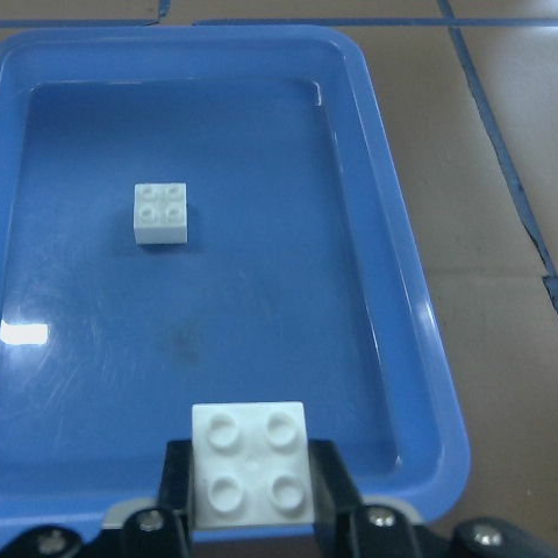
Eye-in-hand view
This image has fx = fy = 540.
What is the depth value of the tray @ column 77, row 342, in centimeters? Estimated at 30.8 centimeters.
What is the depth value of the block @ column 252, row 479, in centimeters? Estimated at 14.4 centimeters.
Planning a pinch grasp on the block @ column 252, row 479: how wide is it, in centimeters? I'd say 3.1 centimeters.
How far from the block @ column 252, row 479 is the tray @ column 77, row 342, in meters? About 0.187 meters.
